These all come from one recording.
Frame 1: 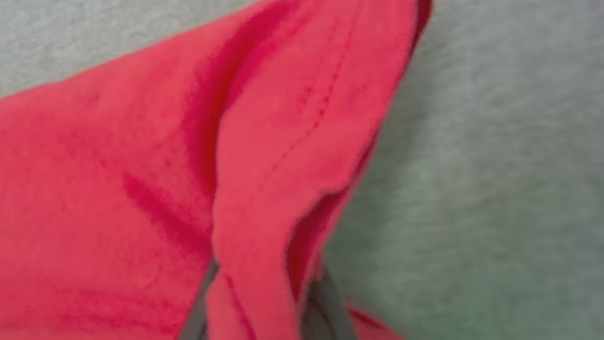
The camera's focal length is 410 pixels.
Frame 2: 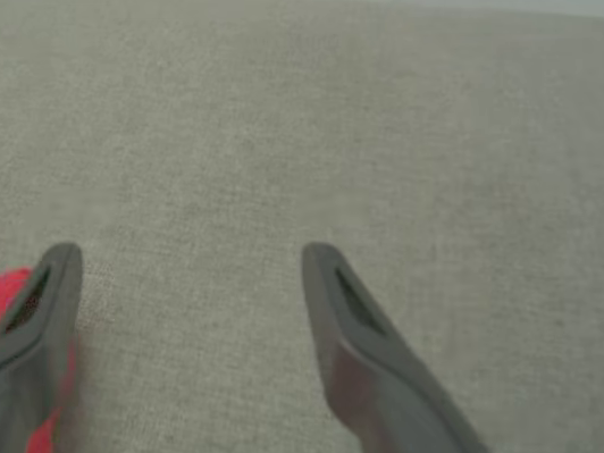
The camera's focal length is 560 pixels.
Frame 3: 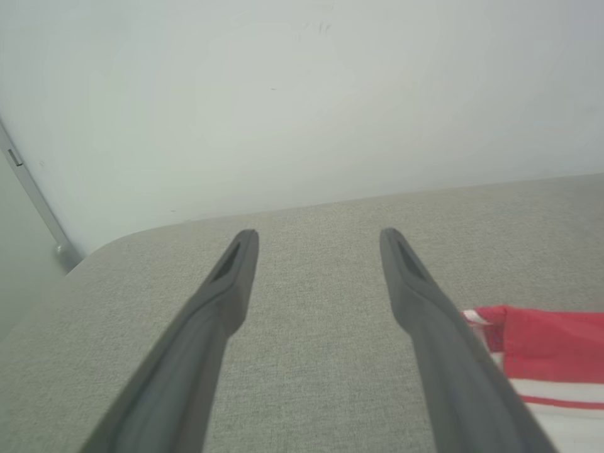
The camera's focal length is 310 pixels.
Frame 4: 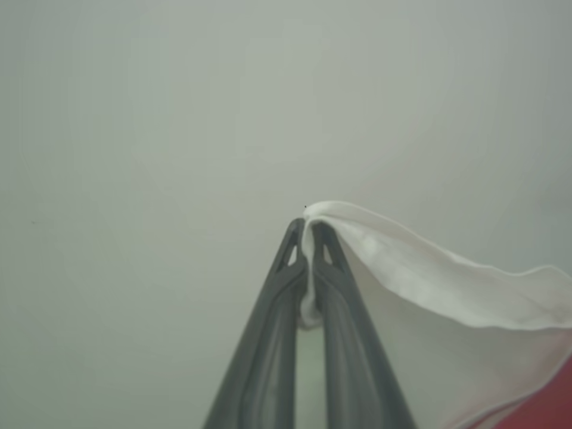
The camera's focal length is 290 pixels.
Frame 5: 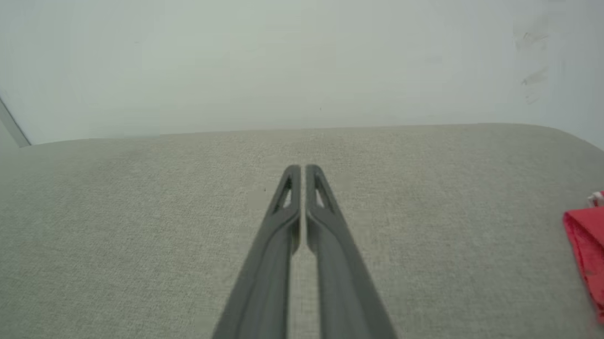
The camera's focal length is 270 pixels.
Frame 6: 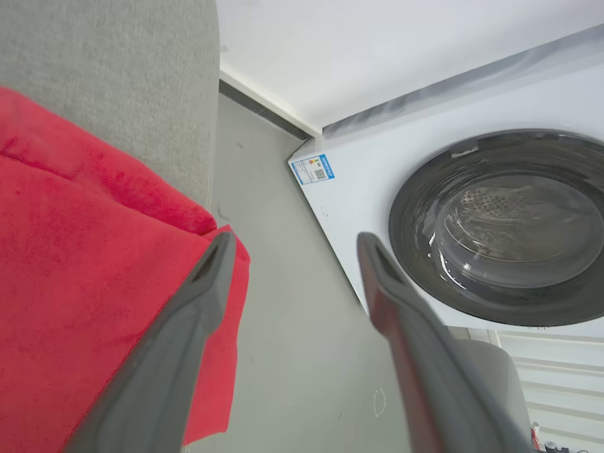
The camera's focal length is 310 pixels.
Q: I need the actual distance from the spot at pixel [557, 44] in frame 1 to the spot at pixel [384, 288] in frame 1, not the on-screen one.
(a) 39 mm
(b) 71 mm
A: (b)
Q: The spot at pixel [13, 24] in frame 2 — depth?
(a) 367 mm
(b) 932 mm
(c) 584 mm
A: (a)
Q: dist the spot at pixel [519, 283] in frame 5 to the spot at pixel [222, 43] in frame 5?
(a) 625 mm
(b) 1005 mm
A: (a)
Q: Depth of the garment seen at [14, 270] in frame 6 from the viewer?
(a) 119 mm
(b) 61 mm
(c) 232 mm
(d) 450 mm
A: (a)
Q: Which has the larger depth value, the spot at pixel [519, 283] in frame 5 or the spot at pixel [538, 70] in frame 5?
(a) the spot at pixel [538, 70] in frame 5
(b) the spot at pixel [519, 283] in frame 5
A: (a)
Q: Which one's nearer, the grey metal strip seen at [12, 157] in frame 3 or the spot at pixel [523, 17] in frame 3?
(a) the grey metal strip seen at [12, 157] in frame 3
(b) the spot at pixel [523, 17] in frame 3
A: (b)
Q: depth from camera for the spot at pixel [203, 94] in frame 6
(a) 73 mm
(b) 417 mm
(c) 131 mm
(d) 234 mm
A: (d)
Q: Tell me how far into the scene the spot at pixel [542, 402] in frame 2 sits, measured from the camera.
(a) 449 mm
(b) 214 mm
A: (b)
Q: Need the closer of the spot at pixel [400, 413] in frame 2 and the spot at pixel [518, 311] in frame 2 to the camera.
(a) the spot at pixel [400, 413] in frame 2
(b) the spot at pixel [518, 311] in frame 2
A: (a)
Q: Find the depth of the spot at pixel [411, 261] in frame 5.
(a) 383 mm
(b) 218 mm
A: (b)
